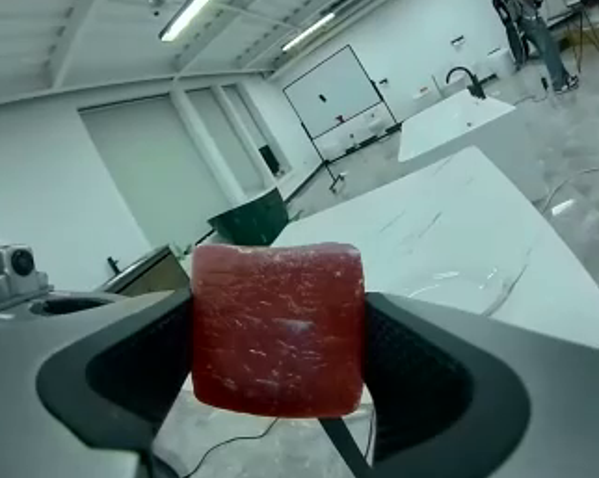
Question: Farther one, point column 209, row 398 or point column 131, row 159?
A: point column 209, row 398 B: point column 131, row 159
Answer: B

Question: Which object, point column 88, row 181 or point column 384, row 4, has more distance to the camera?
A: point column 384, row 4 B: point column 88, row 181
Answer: A

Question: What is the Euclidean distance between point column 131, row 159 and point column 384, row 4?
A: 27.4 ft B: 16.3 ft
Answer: B

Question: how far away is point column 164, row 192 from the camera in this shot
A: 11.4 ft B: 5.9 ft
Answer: A

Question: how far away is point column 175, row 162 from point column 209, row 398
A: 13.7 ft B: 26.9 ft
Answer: A

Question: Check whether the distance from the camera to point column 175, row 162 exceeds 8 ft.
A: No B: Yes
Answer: B

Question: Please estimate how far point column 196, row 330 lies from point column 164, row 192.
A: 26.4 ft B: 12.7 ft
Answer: B

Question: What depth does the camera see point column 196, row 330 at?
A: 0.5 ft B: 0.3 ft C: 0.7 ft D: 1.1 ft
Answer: B

